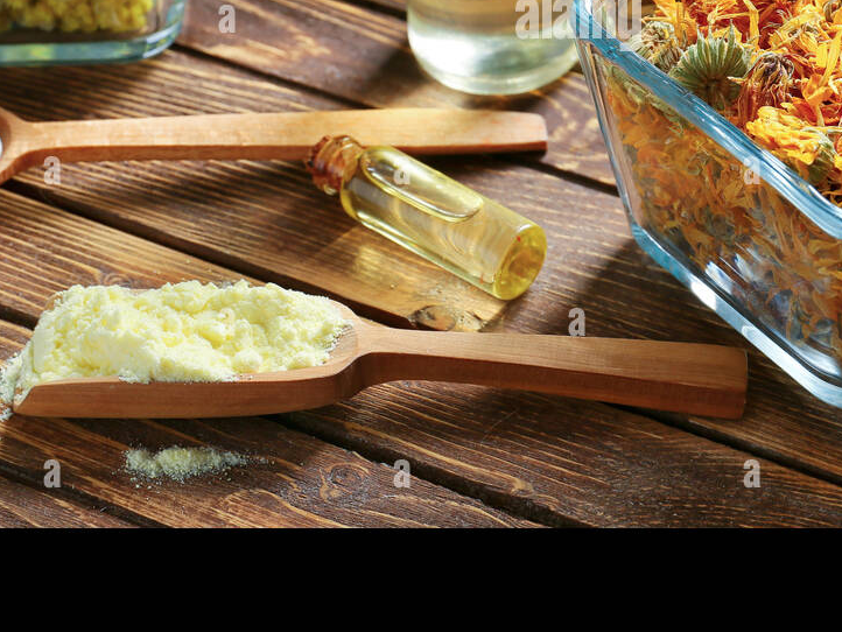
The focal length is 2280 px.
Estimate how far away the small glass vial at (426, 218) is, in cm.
39.1
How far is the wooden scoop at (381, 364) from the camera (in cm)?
36.6
